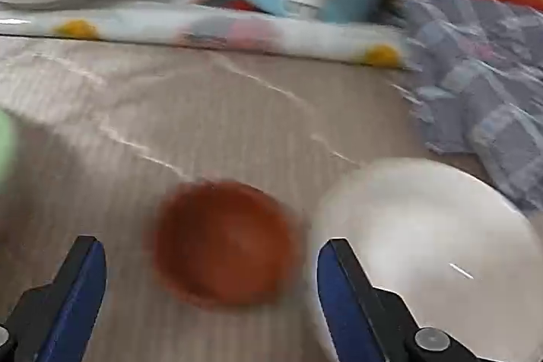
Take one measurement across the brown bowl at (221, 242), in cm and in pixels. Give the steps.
True size ≈ 7.1 cm
Edge pixels: (150, 247), (296, 240)
Size in pixels = √((296 − 150)² + (247 − 240)²) = 146 px
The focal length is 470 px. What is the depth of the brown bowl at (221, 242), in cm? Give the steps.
Distance = focal length × true size ÷ size in pixels = 470 × 7.1 ÷ 146 = 22.9 cm
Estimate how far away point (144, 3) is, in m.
0.40
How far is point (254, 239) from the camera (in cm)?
23.7
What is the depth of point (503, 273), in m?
0.20
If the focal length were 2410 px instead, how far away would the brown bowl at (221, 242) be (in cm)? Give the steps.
Distance = focal length × true size ÷ size in pixels = 2410 × 7.1 ÷ 146 = 117.2 cm
